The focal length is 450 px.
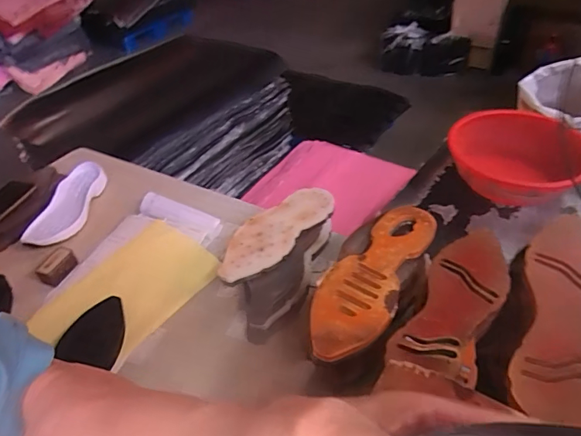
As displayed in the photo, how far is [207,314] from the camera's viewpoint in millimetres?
747

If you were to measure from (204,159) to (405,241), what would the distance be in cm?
110.5

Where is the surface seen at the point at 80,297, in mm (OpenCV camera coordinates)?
(-374, 141, 793)

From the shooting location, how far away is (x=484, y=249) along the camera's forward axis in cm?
63.7

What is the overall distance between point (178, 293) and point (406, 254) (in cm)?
39.4

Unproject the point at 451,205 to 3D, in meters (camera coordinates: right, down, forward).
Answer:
(0.483, -0.038, 1.340)

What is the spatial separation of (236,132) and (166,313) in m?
1.050

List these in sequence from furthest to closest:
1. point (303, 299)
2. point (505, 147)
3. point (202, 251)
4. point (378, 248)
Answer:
point (505, 147)
point (202, 251)
point (303, 299)
point (378, 248)

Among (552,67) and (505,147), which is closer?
(505,147)

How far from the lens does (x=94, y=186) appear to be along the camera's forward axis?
99.7cm

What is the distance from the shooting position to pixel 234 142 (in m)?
1.694

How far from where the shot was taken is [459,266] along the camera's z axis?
0.611 m

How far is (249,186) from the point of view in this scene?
1.910m

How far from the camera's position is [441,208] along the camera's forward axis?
1.347m

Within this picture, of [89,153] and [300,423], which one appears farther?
[89,153]

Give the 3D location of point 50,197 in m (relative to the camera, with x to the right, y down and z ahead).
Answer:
(-0.535, -0.045, 0.991)

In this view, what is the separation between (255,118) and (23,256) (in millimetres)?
1066

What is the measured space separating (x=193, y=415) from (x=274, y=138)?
1770 millimetres

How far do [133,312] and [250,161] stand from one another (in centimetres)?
115.0

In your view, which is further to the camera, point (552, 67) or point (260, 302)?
point (552, 67)

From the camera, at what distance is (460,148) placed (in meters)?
1.441

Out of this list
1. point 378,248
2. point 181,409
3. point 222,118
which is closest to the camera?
point 181,409

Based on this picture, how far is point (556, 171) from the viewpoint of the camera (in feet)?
4.479
